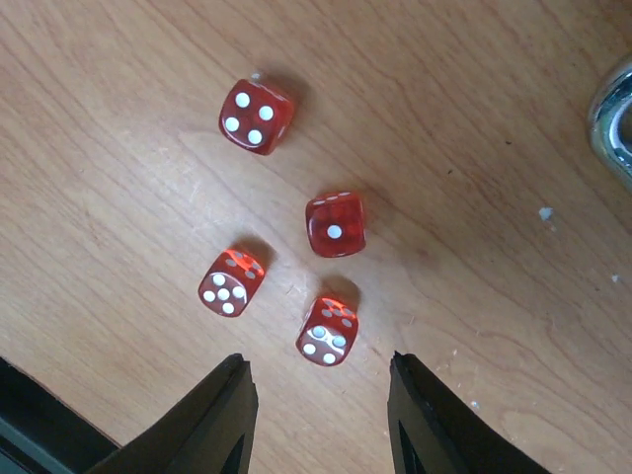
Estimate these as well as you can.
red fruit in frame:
no
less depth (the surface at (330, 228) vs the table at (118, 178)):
the surface at (330, 228)
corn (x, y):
not visible
